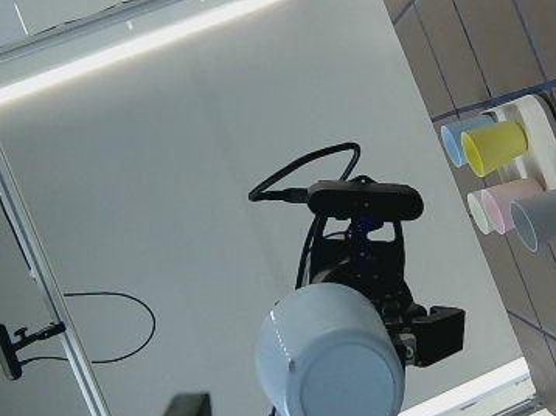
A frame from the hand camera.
Q: Roughly how long would you say the yellow cup at (491, 146) is (mm)?
A: Approximately 101 millimetres
Q: The yellow cup at (491, 146) less wide than 50 millimetres?
A: No
Q: Please compute the straight-line distance between the yellow cup at (491, 146) and the IKEA cup at (494, 197). (Unit: mm)
A: Approximately 81 millimetres
Q: How much distance separates the camera from the yellow cup at (491, 146) (mm)?
A: Approximately 1117 millimetres
